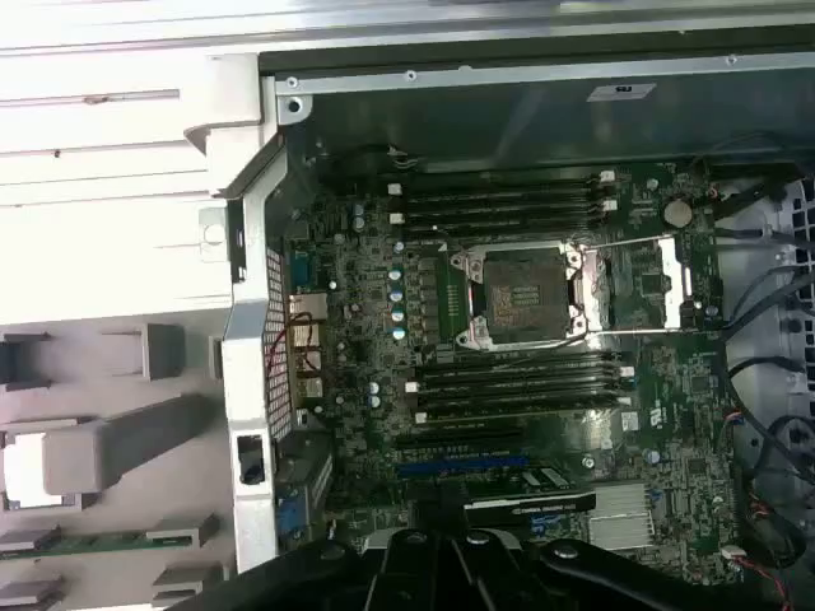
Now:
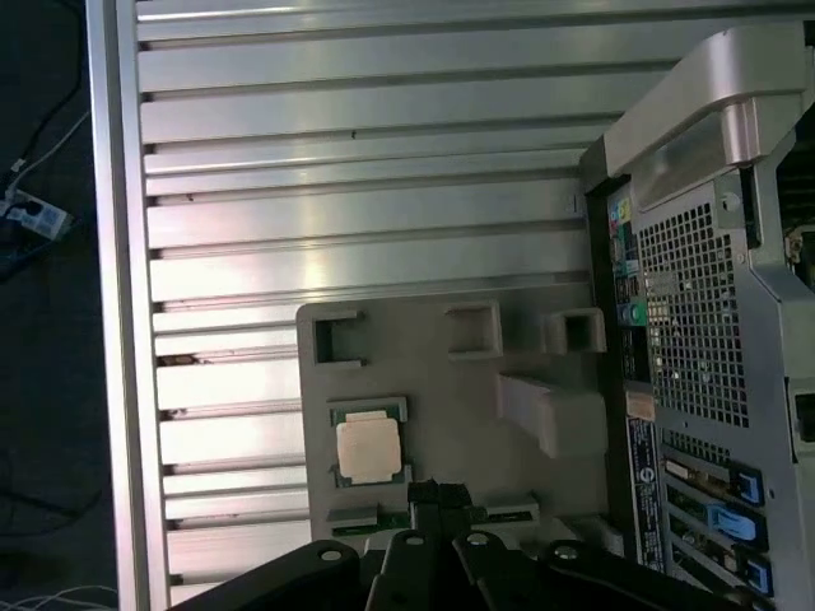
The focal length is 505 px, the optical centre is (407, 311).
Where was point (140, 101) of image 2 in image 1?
out of view
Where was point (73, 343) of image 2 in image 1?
out of view
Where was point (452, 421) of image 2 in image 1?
hidden
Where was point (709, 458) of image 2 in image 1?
hidden
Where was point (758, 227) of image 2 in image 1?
[244, 261]
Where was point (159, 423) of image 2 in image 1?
out of view
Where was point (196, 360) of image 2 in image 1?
out of view
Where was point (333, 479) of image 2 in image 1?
[0, 501]
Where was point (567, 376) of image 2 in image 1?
hidden
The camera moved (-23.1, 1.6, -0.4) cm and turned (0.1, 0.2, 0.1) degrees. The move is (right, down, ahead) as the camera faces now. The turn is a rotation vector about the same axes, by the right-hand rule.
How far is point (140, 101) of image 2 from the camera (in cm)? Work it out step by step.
Match in image 1: out of view, so can't triangulate
Depth by eye: about 37.5 cm
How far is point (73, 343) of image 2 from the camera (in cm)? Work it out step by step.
Match in image 1: out of view, so can't triangulate
Depth by eye: about 115.9 cm
